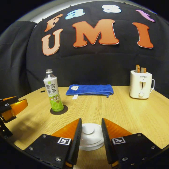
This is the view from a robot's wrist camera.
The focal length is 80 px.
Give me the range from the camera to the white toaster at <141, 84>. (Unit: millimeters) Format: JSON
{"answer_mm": 318}
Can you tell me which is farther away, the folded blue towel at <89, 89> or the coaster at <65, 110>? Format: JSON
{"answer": "folded blue towel"}
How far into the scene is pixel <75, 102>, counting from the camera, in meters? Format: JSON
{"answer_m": 0.395}
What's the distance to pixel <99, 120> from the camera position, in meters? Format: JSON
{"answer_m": 0.235}
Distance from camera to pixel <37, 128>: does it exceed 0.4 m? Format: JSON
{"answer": false}
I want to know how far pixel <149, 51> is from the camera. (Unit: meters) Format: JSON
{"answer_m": 0.388}
